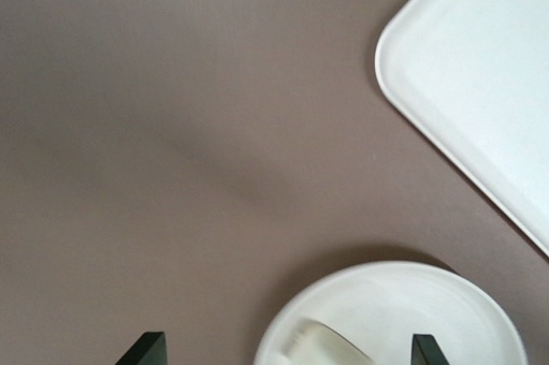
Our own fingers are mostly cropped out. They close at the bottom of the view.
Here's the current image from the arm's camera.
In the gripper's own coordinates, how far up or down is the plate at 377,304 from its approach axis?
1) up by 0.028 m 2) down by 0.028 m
2)
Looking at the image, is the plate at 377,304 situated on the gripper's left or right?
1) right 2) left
1)
